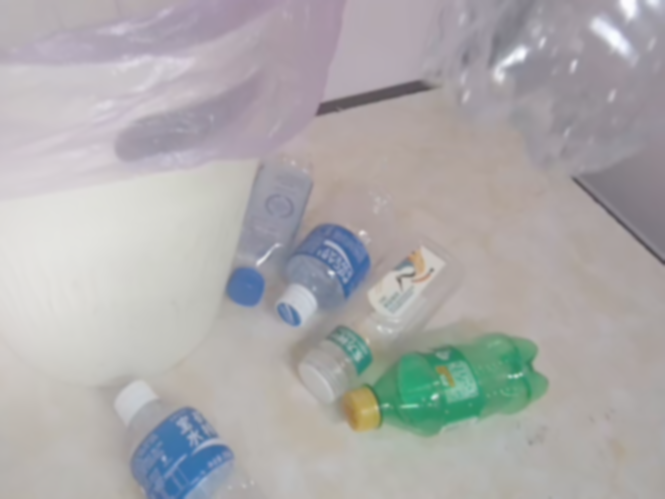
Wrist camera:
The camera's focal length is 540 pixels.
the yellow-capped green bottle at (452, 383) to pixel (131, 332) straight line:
9.6 inches
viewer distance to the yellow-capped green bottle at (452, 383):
17.3 inches
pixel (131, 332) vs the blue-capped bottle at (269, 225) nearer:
pixel (131, 332)
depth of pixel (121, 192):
9.7 inches
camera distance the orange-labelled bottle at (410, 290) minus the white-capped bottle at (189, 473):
5.6 inches
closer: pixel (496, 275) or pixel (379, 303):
pixel (379, 303)
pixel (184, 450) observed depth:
13.6 inches
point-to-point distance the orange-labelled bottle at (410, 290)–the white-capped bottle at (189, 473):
9.2 inches
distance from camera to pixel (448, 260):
20.0 inches
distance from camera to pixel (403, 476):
17.6 inches
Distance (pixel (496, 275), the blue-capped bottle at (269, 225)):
9.7 inches
